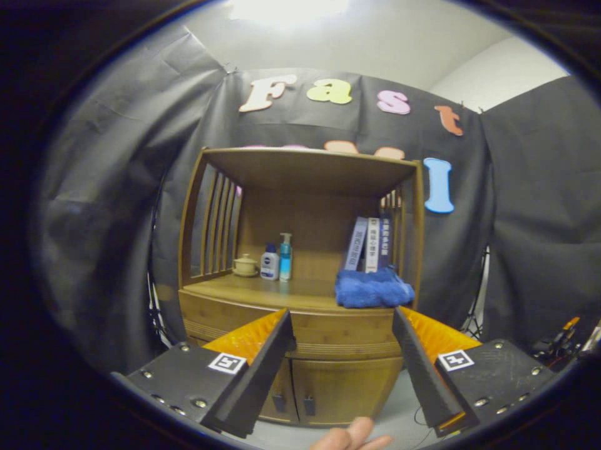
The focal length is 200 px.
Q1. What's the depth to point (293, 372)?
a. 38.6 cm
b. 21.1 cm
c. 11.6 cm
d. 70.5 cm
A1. a. 38.6 cm

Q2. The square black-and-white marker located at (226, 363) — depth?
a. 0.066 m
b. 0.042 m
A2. a. 0.066 m

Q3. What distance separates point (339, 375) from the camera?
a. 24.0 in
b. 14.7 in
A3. b. 14.7 in

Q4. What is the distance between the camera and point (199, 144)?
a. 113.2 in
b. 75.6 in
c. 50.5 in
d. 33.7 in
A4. d. 33.7 in

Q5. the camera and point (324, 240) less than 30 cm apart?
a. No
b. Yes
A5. a. No

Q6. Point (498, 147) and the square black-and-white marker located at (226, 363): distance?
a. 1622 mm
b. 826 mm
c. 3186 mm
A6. a. 1622 mm

